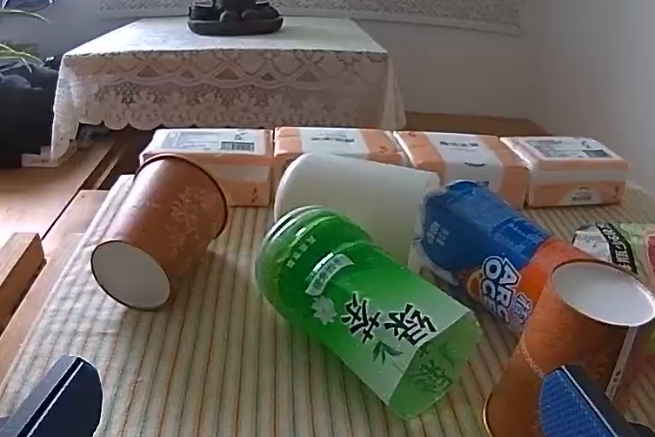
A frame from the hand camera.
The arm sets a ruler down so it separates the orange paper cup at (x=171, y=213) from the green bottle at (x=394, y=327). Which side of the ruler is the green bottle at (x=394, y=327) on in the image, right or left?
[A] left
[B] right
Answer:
B
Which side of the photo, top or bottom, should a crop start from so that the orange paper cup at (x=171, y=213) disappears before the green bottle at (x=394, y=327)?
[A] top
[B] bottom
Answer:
A
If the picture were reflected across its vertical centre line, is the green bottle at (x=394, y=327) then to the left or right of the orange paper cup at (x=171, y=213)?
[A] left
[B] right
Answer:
A
